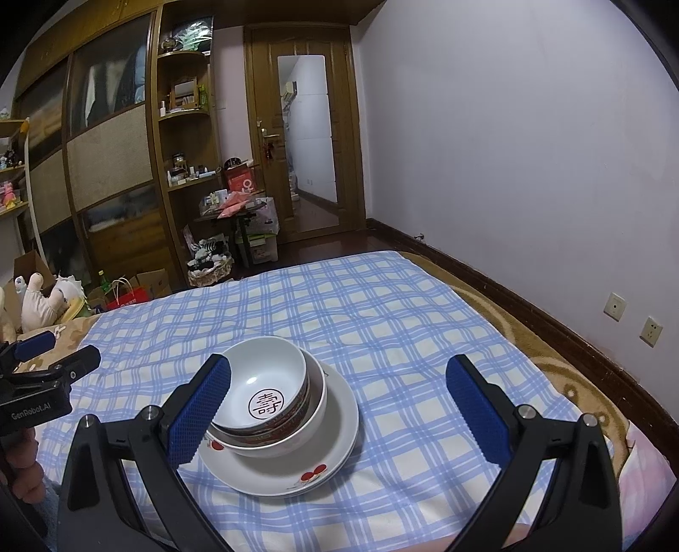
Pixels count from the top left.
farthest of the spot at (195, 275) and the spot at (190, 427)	the spot at (195, 275)
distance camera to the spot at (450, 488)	16.7 cm
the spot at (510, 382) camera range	28.1 cm
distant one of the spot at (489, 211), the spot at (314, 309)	the spot at (489, 211)
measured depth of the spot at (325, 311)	45.9 cm
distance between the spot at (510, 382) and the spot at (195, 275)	146.3 cm
